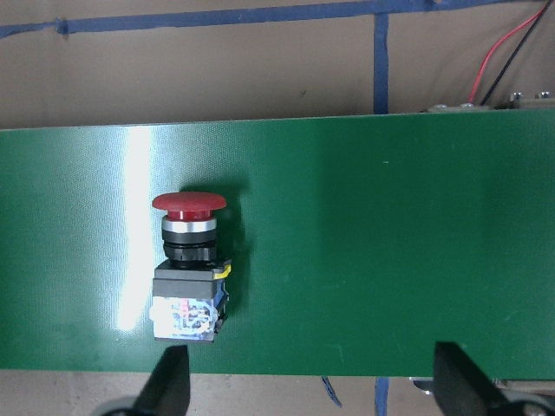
> The length of the red button is what? [centimeters] Roughly is fine. Answer in JSON.
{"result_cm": 4}
> What's the depth of the red button in this frame? [centimeters] Roughly is fine. Answer in JSON.
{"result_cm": 21}
